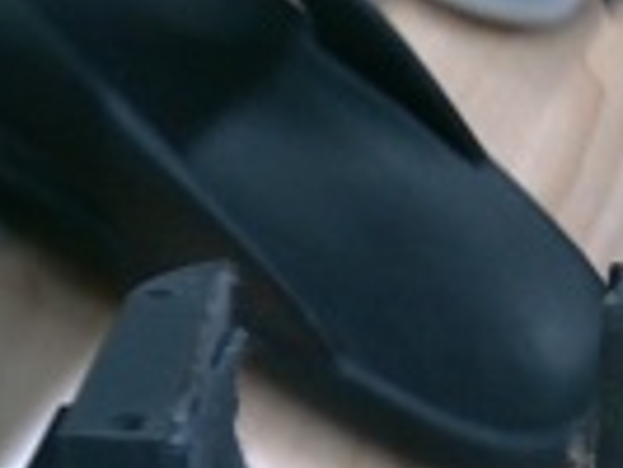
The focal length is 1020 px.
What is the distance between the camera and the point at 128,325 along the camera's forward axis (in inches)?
3.69

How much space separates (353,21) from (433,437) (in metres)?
0.11

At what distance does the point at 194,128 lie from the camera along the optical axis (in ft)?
0.84

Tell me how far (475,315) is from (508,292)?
0.01m

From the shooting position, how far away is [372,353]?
243 millimetres

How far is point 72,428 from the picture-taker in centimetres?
7.6

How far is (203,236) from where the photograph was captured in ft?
0.78

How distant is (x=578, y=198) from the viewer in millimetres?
321

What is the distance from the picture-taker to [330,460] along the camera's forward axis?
0.822ft

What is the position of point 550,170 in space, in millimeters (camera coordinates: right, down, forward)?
(76, -19, 326)

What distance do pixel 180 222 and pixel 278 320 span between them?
0.107 feet

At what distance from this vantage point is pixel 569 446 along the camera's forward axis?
25.1cm

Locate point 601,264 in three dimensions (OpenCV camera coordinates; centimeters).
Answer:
(8.8, 1.0, 30.8)

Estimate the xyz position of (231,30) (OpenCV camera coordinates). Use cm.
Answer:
(-2.0, -5.1, 26.3)

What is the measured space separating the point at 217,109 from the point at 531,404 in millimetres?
108

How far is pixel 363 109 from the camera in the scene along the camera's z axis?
27.6 cm
